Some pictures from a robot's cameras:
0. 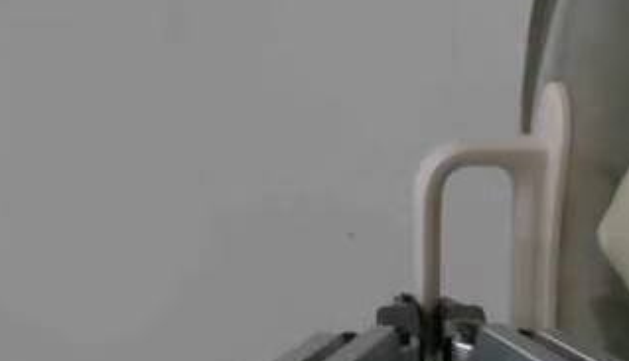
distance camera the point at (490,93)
It's 0.500 m away.

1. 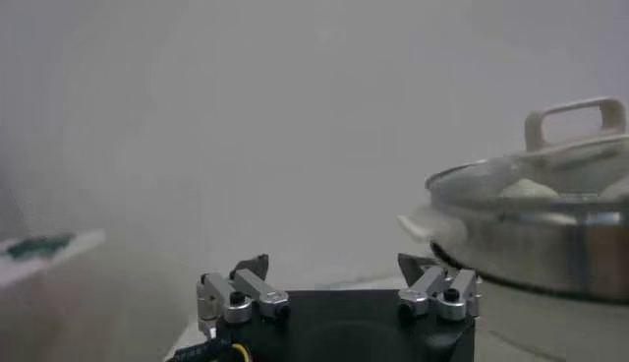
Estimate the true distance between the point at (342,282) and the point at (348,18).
~0.517 m

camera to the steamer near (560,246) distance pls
0.228 m.

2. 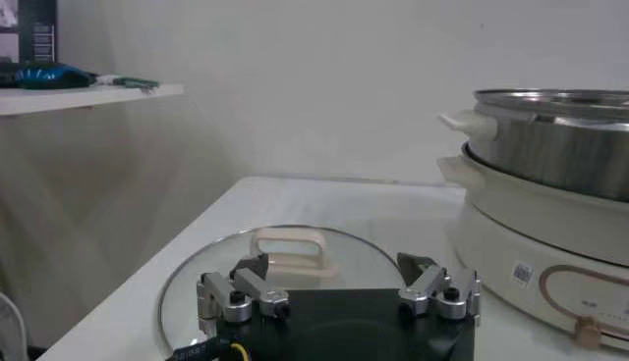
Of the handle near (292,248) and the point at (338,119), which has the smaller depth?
That would be the handle near (292,248).

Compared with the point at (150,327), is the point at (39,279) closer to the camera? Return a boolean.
false

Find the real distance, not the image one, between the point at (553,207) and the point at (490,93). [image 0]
Somewhere around 0.281 m.

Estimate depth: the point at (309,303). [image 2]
It's roughly 0.163 m from the lens.

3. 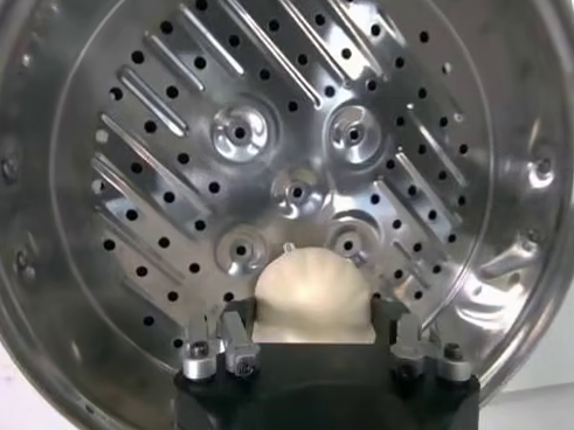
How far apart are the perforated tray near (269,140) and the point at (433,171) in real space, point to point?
~0.114 m

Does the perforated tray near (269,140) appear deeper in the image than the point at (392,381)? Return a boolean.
true

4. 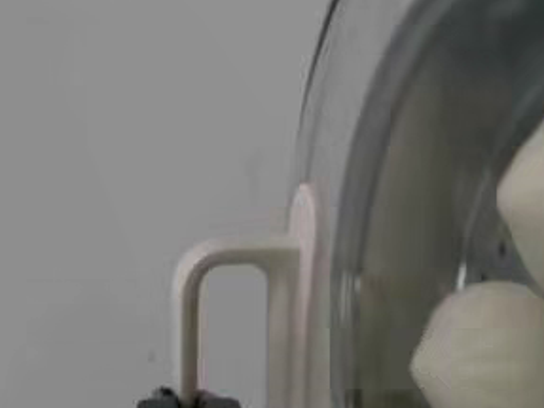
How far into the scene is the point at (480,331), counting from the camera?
0.304 m, roughly.

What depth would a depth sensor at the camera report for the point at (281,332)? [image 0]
Somewhere near 0.553 m.

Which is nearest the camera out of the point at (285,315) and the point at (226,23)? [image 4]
the point at (285,315)

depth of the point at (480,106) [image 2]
0.364 m, roughly.

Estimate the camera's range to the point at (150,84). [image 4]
Somewhere near 0.513 m.

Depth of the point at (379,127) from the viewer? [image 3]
Maybe 0.247 m.

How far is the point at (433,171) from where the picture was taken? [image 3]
I'd say 0.262 m.

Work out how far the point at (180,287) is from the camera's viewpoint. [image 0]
Close to 0.554 m.

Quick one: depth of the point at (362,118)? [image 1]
It's roughly 0.630 m from the lens.

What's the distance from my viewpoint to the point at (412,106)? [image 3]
The point at (412,106) sits about 0.249 m away.

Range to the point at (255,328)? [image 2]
I'd estimate 0.144 m.

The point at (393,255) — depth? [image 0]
0.534 m, roughly.

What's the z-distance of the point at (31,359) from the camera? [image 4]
I'd say 0.497 m.

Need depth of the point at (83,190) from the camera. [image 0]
Looks like 0.557 m.

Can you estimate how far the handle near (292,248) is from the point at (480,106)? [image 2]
It comes to 0.276 m.

